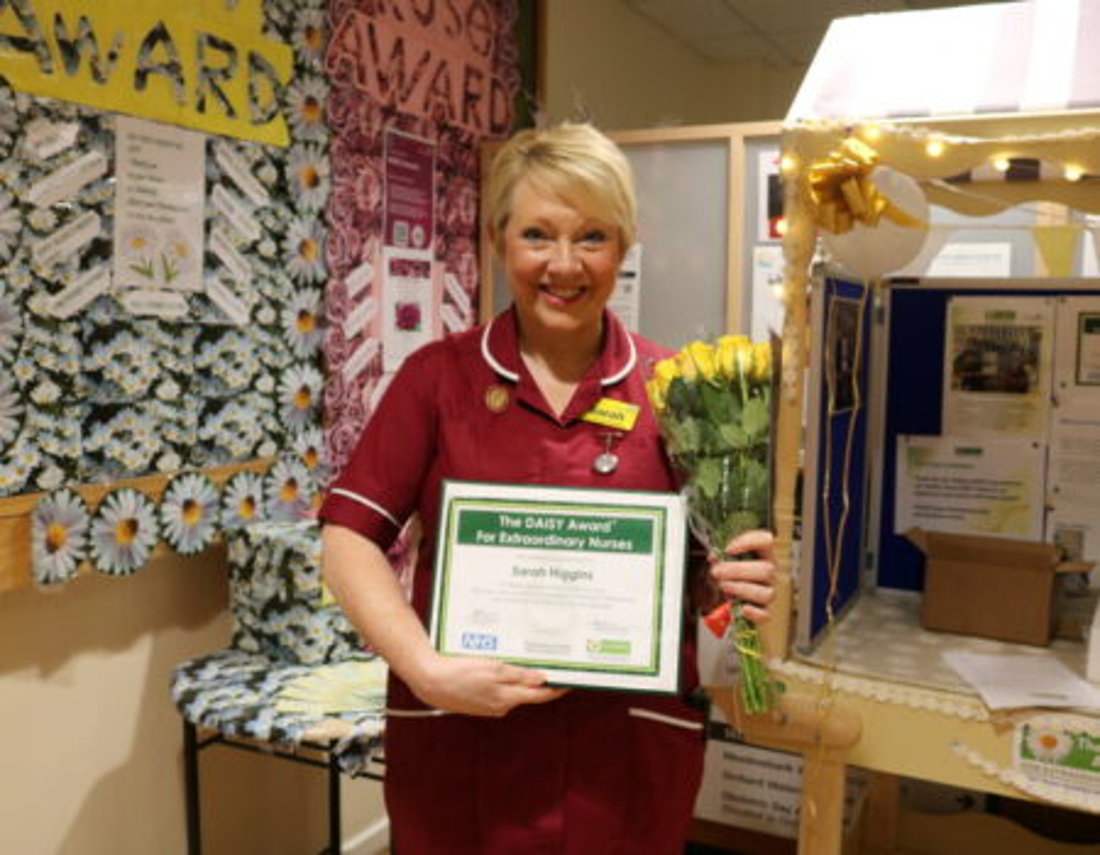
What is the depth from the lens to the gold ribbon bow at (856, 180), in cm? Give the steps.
Edge pixels: (815, 215), (927, 215)
True size across the view ≈ 16.4 cm
Size in pixels = 927 - 815 = 112 px
Focal length ≈ 1050 px
Depth = focal length * true size / size in pixels = 1050 * 16.4 / 112 = 153.8 cm
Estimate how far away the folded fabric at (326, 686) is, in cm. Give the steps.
Edge pixels: (283, 688), (386, 685)
True size across the view ≈ 21.8 cm
Size in pixels = sqrt((386 - 283)^2 + (688 - 685)^2) = 103 px
Depth = focal length * true size / size in pixels = 1050 * 21.8 / 103 = 222.2 cm
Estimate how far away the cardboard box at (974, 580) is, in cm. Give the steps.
Edge pixels: (922, 586), (1056, 586)
True size across the view ≈ 23.8 cm
Size in pixels = 1056 - 922 = 134 px
Depth = focal length * true size / size in pixels = 1050 * 23.8 / 134 = 186.5 cm
